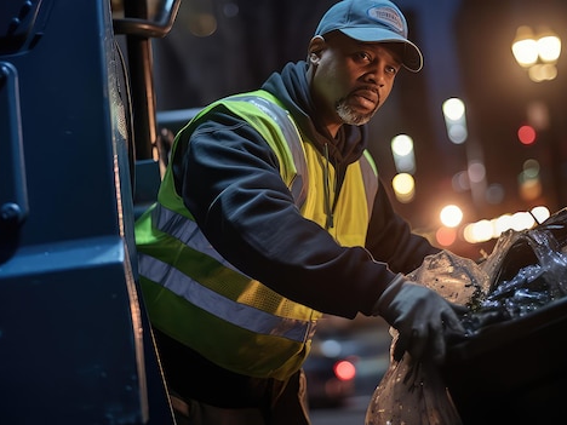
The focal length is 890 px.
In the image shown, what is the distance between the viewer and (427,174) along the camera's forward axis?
1684 inches

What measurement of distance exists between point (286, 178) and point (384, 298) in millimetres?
638

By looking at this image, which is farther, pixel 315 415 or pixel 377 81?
pixel 315 415

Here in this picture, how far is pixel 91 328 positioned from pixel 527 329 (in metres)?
0.86

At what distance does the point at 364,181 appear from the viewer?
3145 mm

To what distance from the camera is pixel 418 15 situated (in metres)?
3.77

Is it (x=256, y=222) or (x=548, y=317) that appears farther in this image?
(x=256, y=222)

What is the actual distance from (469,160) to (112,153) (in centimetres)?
4077

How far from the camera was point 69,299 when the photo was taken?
1730 mm

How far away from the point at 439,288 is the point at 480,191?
4070 cm

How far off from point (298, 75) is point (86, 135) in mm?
1102

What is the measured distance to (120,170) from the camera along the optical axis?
205cm

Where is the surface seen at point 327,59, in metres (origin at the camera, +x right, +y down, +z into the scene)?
(0.14, -0.47, 2.73)

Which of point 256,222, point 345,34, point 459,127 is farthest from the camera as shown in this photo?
point 459,127

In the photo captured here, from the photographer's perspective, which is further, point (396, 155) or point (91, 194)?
point (396, 155)

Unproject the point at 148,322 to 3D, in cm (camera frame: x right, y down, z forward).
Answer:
(-31, 26, 206)

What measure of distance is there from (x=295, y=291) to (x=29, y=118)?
706mm

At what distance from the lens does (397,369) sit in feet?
7.18

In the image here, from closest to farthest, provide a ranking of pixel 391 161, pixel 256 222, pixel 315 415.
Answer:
pixel 256 222 → pixel 315 415 → pixel 391 161

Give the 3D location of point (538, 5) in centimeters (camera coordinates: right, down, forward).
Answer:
(823, -668, 2858)

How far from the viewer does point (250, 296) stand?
8.36 ft

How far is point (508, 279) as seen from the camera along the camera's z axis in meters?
2.30

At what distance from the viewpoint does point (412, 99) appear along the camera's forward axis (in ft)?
62.5
